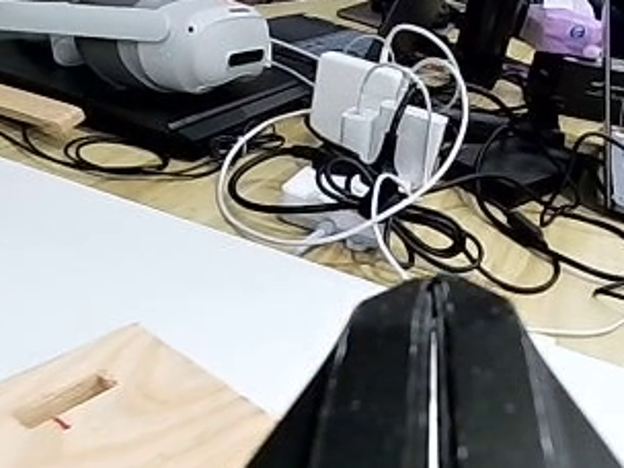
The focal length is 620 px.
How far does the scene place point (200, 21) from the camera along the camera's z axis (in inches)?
22.50

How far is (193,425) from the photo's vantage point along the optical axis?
0.268 meters

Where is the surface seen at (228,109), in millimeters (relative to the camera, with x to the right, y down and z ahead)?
(-77, -120, 636)

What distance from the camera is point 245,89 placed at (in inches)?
27.03

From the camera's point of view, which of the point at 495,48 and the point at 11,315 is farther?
the point at 495,48

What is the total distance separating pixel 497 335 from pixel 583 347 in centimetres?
38.5

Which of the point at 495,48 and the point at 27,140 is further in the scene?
the point at 495,48

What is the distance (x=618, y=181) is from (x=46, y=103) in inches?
23.18

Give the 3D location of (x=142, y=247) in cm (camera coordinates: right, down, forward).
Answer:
(-10.4, 0.9, 42.5)

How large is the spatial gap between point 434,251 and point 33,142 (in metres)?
0.330

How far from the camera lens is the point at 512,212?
1.816 ft

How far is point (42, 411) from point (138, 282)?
130 millimetres

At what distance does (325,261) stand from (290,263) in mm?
35

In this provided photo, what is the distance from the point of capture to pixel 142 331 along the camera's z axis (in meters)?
0.317

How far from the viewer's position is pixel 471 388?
67 mm

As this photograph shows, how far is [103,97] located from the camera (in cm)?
59.4

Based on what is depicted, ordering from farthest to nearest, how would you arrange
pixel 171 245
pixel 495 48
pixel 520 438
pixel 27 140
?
pixel 495 48
pixel 27 140
pixel 171 245
pixel 520 438

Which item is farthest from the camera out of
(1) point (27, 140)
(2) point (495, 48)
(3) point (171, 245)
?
(2) point (495, 48)

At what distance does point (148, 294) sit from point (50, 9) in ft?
1.063

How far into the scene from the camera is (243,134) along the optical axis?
2.035ft

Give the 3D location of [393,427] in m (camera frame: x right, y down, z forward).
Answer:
(0.008, 0.020, 0.065)

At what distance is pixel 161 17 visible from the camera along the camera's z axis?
563mm
